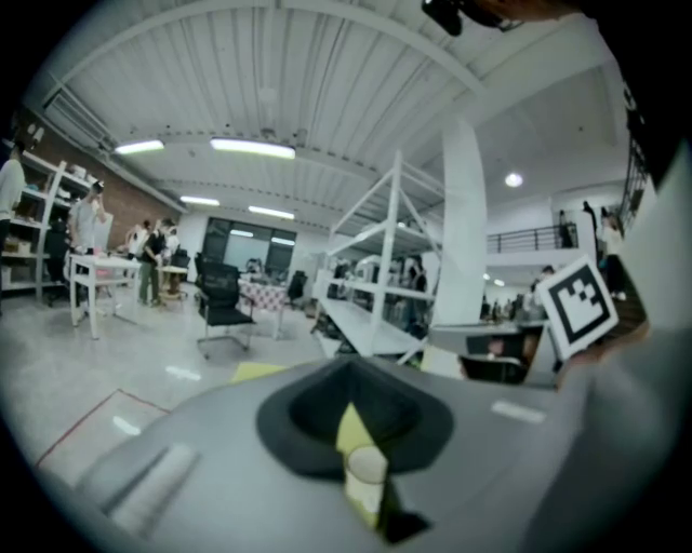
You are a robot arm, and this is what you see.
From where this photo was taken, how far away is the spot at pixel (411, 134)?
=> Approximately 153.4 centimetres.
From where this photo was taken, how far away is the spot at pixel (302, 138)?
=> Approximately 186.9 centimetres.
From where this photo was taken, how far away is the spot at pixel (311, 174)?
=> Approximately 276.9 centimetres.
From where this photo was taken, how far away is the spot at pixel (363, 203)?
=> Approximately 160.1 centimetres.
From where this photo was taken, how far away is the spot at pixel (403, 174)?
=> Approximately 103.3 centimetres.
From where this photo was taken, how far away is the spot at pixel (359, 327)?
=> Approximately 148.7 centimetres.
